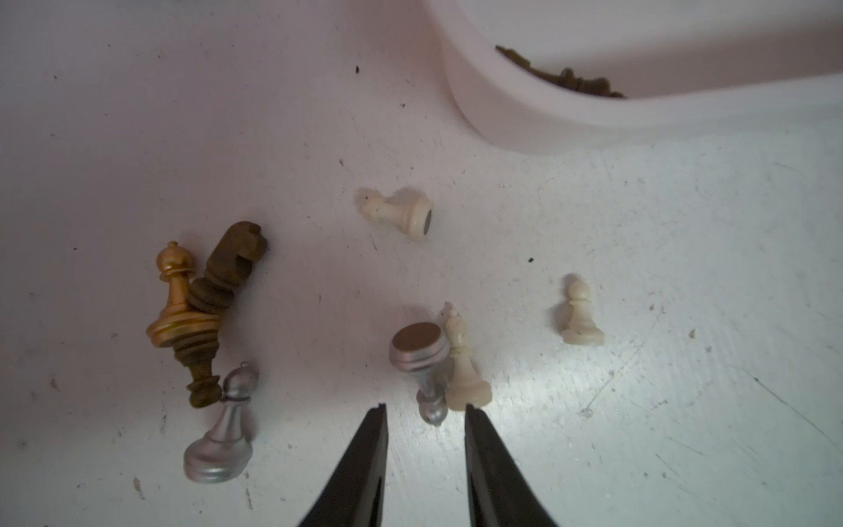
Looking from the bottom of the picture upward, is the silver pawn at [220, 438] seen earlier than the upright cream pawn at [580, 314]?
yes

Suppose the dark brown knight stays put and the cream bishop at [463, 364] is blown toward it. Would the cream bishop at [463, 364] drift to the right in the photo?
no

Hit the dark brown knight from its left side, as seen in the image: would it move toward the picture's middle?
yes

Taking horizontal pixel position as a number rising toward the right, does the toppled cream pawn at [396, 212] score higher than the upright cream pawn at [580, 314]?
no

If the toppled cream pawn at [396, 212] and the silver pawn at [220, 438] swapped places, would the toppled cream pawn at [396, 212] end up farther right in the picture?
no

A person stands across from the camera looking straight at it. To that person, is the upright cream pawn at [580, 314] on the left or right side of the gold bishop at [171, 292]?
left

